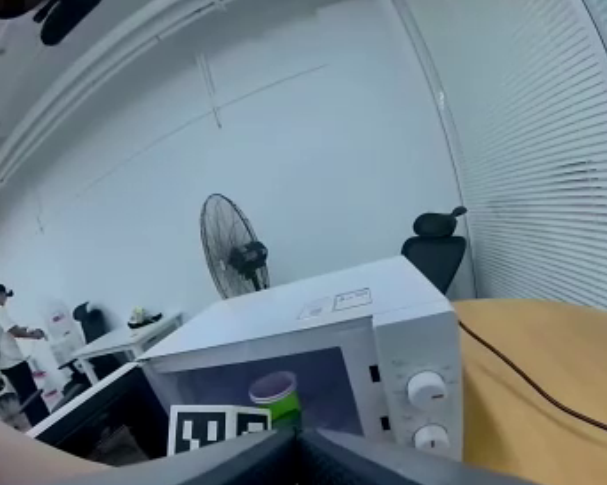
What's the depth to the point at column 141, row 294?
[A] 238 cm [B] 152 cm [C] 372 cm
A
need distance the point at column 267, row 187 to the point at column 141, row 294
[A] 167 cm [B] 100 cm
A
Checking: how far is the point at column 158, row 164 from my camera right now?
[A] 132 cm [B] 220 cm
B
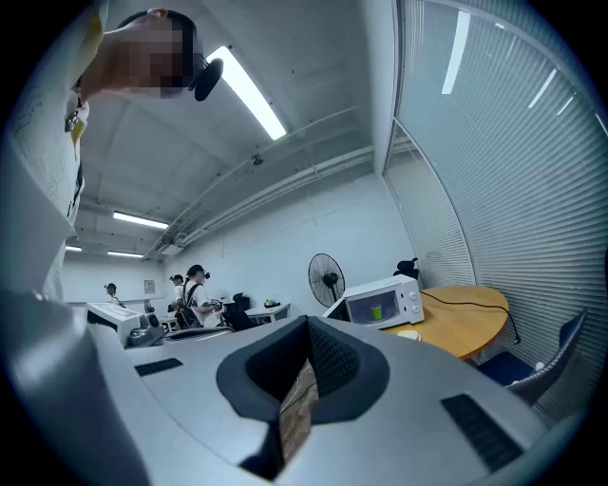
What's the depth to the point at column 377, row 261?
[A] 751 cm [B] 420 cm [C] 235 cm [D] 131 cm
C
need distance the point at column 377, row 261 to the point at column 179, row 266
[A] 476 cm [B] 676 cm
B
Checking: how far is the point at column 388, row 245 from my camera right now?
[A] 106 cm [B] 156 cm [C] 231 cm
C
